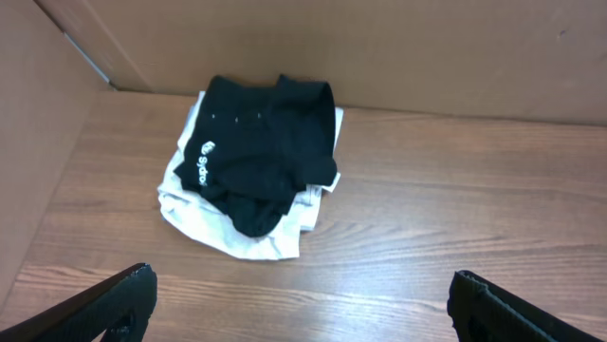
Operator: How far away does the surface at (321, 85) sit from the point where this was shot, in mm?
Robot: 463mm
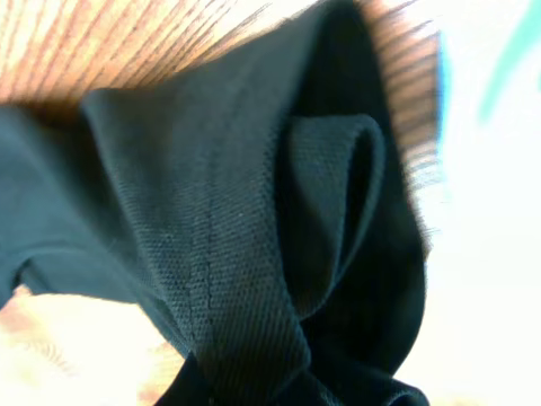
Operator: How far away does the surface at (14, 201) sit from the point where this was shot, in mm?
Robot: 266mm
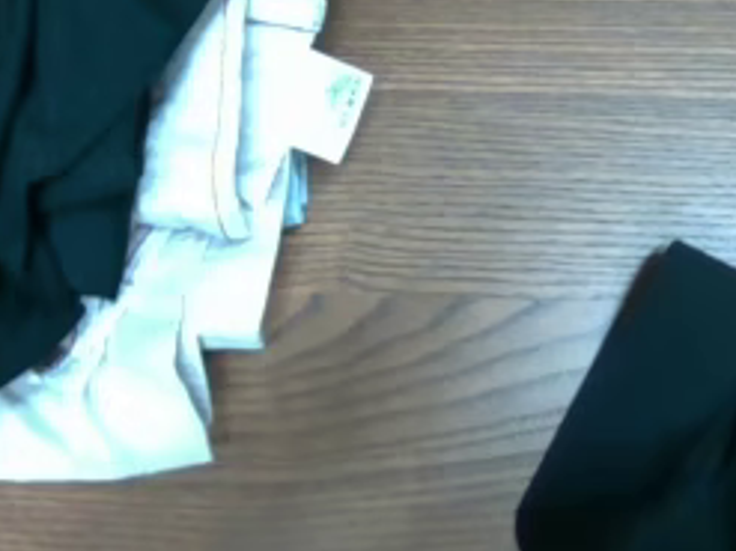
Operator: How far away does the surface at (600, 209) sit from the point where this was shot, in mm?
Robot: 411mm
